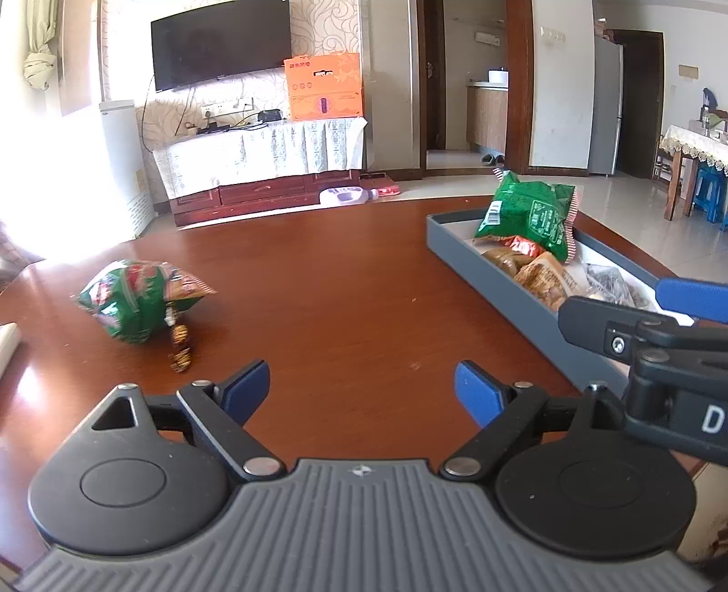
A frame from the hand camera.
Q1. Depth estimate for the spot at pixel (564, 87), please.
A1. 2.205 m

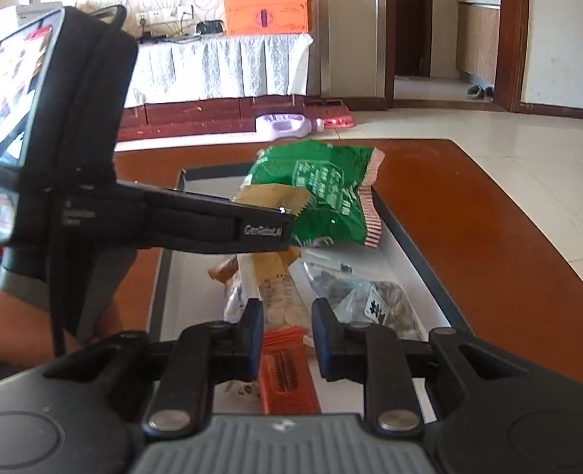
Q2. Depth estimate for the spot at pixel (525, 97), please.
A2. 2.237 m

